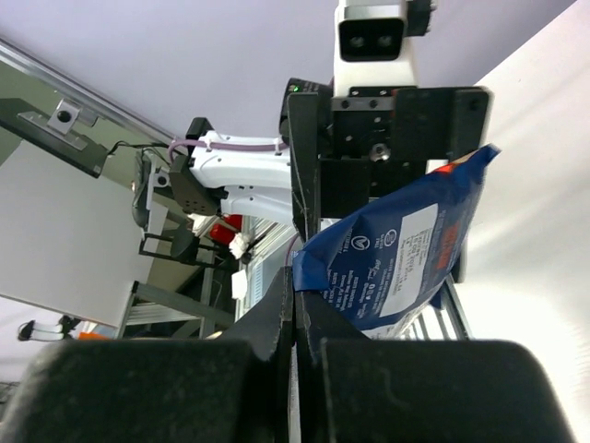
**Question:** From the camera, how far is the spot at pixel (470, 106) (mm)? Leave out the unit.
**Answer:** 232

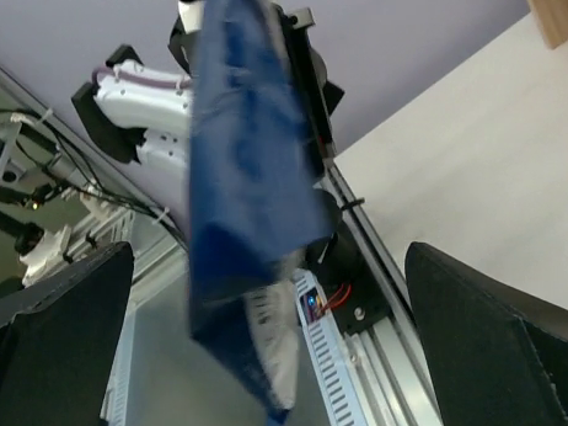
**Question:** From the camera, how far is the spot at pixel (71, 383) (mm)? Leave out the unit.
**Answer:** 105

